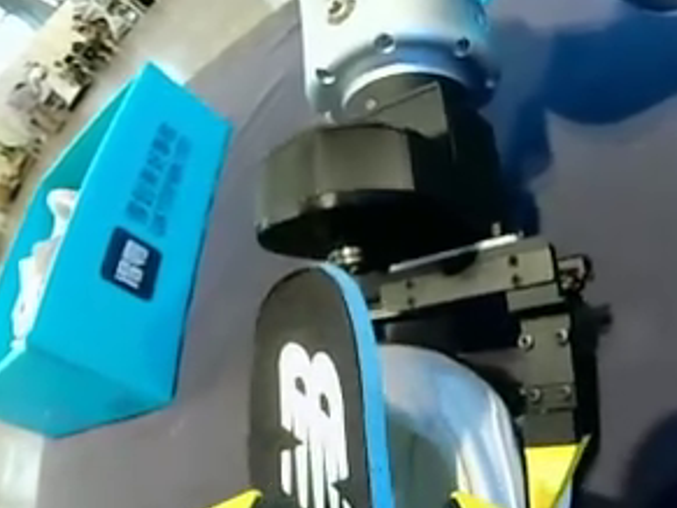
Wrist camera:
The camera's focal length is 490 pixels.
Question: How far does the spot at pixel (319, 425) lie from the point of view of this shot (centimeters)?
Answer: approx. 11.1 centimeters

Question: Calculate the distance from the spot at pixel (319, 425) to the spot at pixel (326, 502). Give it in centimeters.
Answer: approx. 1.9 centimeters

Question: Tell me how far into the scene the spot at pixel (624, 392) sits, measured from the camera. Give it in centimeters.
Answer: approx. 18.8 centimeters

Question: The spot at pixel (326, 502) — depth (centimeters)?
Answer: approx. 10.4 centimeters

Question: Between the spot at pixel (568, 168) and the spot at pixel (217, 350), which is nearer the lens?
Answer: the spot at pixel (568, 168)

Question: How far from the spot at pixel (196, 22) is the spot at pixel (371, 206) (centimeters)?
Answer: approx. 548.6 centimeters

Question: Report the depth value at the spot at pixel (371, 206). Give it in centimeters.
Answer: approx. 14.9 centimeters

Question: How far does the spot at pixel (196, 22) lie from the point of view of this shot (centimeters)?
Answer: approx. 477.2 centimeters

